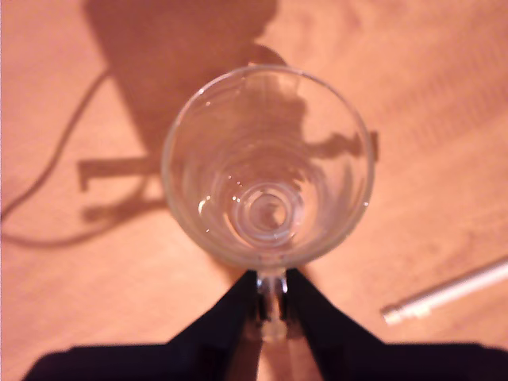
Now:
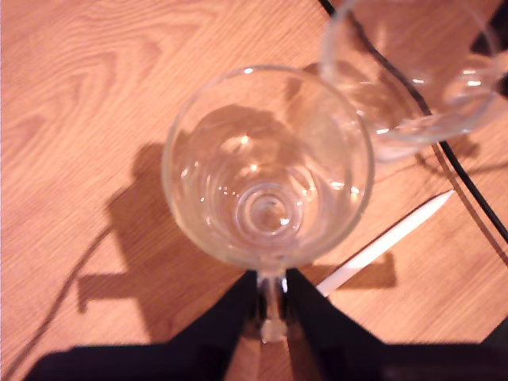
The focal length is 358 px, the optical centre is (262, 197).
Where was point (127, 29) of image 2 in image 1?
out of view
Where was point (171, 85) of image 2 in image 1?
[362, 70]
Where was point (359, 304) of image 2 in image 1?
[471, 312]
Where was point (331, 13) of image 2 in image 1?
out of view
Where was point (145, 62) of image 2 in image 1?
[342, 37]
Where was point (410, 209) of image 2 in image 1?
out of view
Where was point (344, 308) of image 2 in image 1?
[457, 312]
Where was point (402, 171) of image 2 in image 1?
out of view
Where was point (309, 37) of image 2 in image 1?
out of view
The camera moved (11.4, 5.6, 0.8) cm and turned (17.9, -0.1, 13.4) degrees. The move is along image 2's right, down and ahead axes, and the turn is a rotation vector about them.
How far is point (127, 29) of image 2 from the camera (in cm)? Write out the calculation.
Same point in image 1: out of view, so can't triangulate
Depth ≈ 24.9 cm
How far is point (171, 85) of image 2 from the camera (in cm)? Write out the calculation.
Same point in image 1: (362, 70)
Lens distortion: small
Corrected for the turn = (362, 70) rotated by (-17.9, 0.1, -13.4) degrees = (339, 168)
Shift in x = 339 − 171 = 168 px
Pixels from centre = 339 − 262 = 77 px
Depth = (focal length × move right − pixels from centre × move ahead) ÷ shift = (358 × 11.4 − 77 × 0.8) ÷ 168 = (4081.2 − 61.6) ÷ 168 = 4019.6 ÷ 168 = 23.9 cm
